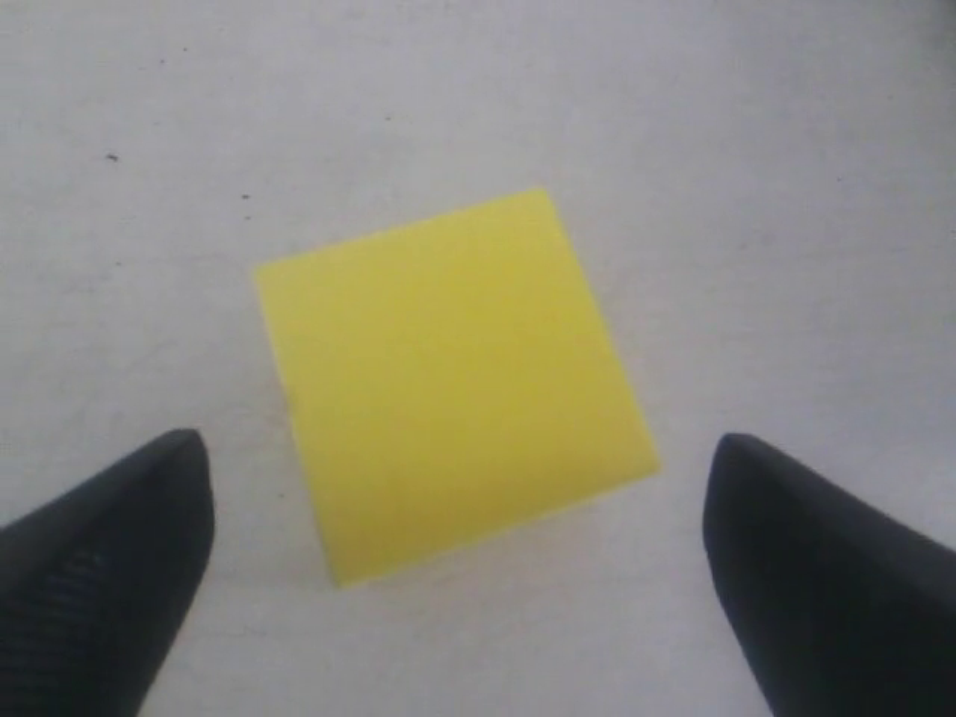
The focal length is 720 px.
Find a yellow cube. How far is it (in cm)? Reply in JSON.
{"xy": [463, 407], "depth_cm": 12.9}
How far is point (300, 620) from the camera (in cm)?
17.2
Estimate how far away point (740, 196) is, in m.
0.219
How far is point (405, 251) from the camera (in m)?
0.139
